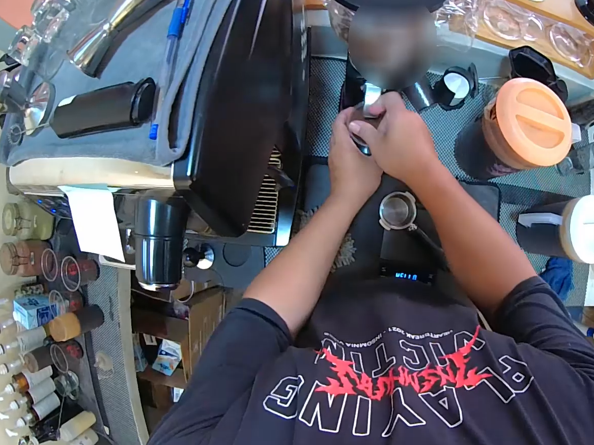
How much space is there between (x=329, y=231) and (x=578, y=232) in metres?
0.45

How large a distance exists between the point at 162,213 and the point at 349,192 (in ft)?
1.05

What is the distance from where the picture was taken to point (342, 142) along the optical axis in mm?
508

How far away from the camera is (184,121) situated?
19.6 cm

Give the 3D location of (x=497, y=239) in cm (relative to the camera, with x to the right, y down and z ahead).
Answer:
(26.9, 2.3, 36.1)

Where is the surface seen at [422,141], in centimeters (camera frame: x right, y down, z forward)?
(17.4, -11.8, 40.8)

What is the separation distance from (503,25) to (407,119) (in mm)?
402

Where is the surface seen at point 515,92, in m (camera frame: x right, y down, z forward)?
(0.329, -0.211, 0.369)

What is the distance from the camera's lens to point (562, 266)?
0.54 meters

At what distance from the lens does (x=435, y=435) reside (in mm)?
169

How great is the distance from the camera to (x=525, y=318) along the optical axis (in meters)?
0.28

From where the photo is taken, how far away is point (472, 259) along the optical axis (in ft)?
1.23

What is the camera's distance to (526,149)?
1.242ft

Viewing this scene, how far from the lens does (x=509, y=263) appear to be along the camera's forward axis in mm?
350

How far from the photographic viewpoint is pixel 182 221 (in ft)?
0.86

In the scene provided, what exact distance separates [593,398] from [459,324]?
183 millimetres

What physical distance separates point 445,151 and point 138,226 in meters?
0.63
